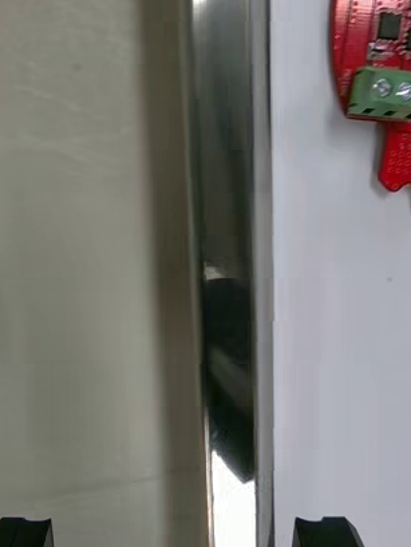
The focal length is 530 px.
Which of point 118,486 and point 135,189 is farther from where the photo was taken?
point 118,486

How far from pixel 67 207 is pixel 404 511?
5.61 inches

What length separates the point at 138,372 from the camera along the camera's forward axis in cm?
14.0

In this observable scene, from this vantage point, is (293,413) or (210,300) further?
(293,413)

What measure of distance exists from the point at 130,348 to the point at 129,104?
61 mm

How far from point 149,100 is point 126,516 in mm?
115

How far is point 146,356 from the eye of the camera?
5.46 inches

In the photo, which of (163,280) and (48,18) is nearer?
(48,18)

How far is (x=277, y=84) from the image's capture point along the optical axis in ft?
0.417

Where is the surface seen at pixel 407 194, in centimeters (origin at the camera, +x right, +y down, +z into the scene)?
(5.3, -2.1, 14.2)

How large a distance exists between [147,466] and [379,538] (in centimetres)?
8.4

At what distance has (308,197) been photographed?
0.448ft

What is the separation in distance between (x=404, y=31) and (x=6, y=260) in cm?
11.0

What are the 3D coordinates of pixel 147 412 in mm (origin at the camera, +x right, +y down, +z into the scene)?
(-16, 38, 144)

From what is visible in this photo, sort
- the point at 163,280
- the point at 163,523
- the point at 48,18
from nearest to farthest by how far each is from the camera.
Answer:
the point at 48,18 → the point at 163,280 → the point at 163,523

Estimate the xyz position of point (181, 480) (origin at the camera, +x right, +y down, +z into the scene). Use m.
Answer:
(-0.007, 0.060, 0.152)

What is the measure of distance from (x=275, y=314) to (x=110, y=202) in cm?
5.3

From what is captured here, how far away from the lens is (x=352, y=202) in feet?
0.458

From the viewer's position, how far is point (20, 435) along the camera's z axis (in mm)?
137

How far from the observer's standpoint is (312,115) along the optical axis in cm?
13.1

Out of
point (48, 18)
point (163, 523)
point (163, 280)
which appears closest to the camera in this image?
point (48, 18)

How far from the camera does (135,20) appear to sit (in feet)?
0.381

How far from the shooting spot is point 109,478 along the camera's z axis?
0.146m
